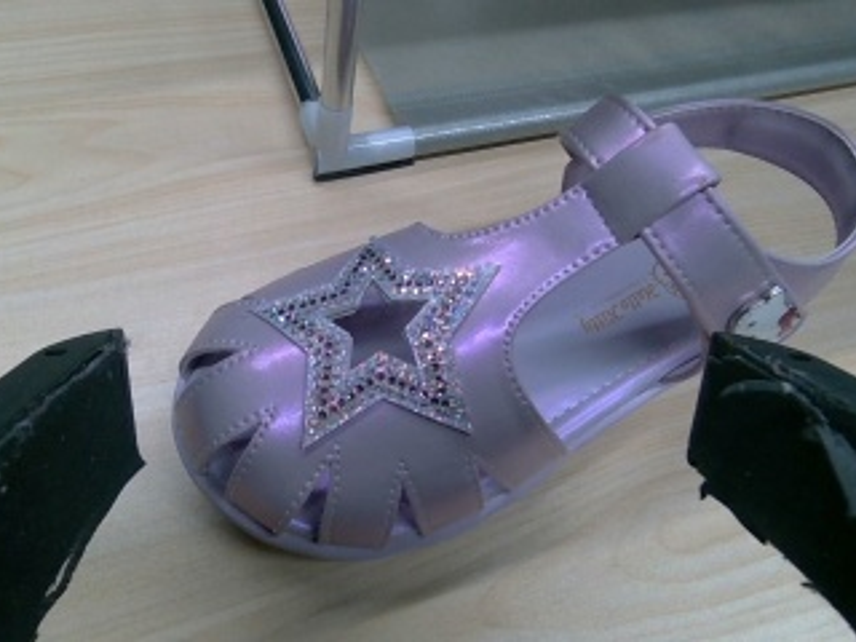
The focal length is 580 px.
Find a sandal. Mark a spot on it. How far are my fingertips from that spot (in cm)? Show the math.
Where the fingertips would meet: pixel (411, 354), depth: about 11.2 cm
Sandal: pixel (394, 386), depth: about 11.4 cm
Ahead = object depth - fingertip depth = 11.4 - 11.2 = 0.2 cm
Right of the fingertips: about -0.3 cm
Down from the fingertips: about 0.6 cm
Straight-line distance = sqrt(ahead^2 + right^2 + down^2) = sqrt(0.2^2 + (-0.3)^2 + 0.6^2) = 0.7 cm
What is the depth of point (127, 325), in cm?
16.7
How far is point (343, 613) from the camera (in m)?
0.13
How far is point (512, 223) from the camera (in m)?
0.12
